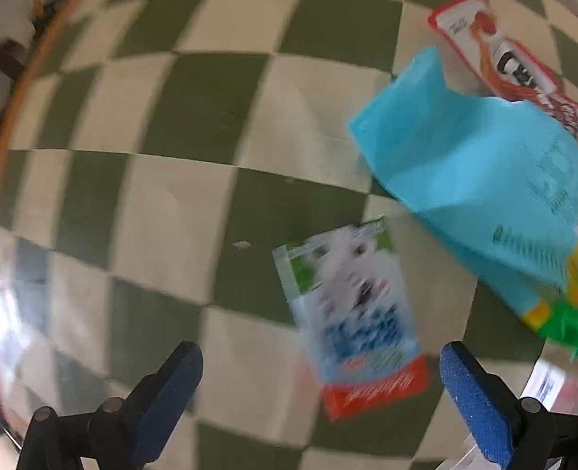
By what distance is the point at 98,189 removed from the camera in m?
0.182

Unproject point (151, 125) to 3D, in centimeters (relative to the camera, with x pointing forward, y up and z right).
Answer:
(17.2, 7.5, -9.5)

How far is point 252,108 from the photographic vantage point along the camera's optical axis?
0.167m

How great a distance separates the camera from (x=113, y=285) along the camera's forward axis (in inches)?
6.95

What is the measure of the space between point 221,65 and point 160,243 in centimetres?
12.4

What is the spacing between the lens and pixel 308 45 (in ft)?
0.534

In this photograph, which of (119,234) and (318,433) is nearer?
(318,433)

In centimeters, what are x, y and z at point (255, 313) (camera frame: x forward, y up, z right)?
(16.3, -4.5, -2.0)

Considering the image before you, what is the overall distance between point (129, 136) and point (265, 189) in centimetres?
10.9

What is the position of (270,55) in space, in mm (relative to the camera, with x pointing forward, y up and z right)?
(165, 119, -15)

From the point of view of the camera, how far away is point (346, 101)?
0.534ft

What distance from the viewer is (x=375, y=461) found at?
0.146 metres

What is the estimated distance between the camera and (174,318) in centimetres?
16.9

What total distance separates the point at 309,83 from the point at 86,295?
218mm

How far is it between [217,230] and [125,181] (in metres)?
0.082

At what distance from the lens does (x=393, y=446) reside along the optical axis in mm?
145

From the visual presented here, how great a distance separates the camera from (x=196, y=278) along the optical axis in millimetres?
169

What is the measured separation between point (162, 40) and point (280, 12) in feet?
0.305

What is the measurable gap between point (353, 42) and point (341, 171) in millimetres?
94
